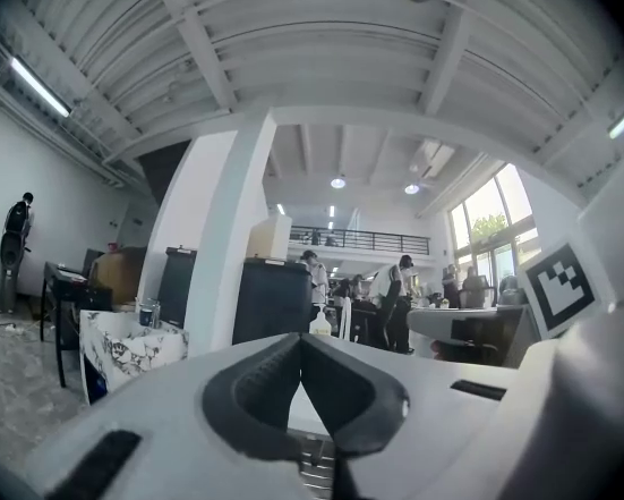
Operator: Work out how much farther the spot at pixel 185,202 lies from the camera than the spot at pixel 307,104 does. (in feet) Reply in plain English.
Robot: 0.9 ft behind.
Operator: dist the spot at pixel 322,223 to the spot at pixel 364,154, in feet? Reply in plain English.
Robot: My estimate is 10.3 ft.
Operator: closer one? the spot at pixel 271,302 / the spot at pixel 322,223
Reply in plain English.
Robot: The spot at pixel 271,302 is in front.
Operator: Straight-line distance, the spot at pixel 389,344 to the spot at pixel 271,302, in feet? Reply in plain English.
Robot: Close to 3.5 ft.
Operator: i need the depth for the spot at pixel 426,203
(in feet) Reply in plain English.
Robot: Around 20.5 ft.
